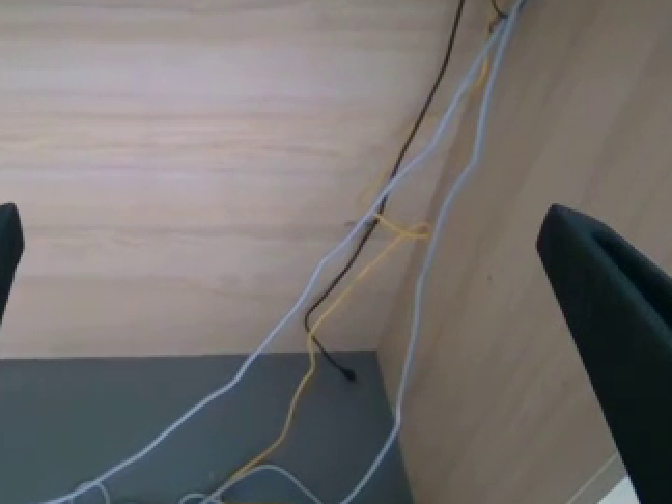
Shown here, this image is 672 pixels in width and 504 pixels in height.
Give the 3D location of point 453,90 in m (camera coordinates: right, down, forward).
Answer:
(0.138, -0.194, 0.883)

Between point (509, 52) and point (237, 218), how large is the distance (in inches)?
16.06

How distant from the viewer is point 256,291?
1.096 metres

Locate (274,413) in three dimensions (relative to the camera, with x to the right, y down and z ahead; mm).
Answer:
(-103, 265, 1139)

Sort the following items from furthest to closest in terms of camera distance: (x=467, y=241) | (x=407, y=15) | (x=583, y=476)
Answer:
(x=467, y=241) → (x=407, y=15) → (x=583, y=476)

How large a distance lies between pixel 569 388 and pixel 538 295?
106 millimetres

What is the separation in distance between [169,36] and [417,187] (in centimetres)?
39.7

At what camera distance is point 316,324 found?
1176mm

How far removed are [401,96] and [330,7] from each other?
6.06 inches

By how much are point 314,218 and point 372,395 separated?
13.88 inches

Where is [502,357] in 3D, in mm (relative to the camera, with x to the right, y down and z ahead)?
(188, 124, 848)

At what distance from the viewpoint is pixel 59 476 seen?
3.291 feet

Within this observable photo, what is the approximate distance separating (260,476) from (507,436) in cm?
40.8

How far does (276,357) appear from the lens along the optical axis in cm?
120.3

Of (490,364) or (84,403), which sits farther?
(84,403)

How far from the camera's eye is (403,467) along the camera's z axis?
1.126 m

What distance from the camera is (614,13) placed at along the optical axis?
665 mm

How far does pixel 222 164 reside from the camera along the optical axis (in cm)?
91.4

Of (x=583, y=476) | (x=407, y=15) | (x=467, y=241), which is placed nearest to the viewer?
(x=583, y=476)

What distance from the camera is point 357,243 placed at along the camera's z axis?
1053 mm

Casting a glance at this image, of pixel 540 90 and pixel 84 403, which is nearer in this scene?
pixel 540 90

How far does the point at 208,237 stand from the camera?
1.002 metres

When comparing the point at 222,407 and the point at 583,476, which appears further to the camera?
the point at 222,407
